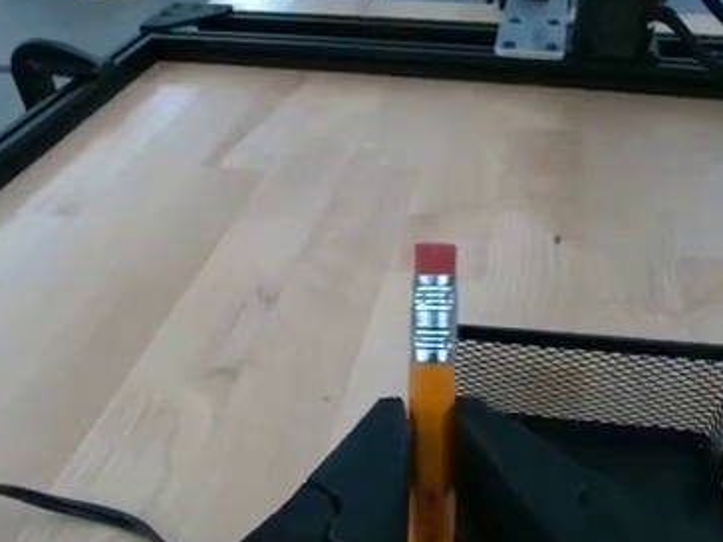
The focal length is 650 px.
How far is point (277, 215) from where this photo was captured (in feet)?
1.200

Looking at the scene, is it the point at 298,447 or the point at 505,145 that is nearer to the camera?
the point at 298,447

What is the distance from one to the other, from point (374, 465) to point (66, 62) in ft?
1.639

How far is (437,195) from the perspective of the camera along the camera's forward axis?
0.375 meters

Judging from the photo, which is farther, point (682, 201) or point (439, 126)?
point (439, 126)

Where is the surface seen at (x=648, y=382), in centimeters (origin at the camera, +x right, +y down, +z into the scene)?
(9.6, 3.7, 21.2)

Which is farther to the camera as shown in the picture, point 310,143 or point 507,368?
point 310,143

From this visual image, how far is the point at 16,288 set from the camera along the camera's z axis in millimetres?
325

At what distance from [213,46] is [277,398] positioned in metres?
0.371

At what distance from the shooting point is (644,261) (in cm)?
32.1

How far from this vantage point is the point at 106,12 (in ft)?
10.789

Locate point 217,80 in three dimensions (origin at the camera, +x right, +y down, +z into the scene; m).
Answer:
(-0.113, -0.149, 0.513)

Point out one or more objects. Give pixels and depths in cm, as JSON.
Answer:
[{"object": "orange pencil", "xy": [433, 390], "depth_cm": 10.2}]

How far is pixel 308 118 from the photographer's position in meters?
0.455

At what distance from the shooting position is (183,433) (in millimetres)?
251

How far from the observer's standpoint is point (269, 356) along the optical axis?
282mm

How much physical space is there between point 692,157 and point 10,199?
1.360 ft

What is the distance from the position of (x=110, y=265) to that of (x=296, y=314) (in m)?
0.110
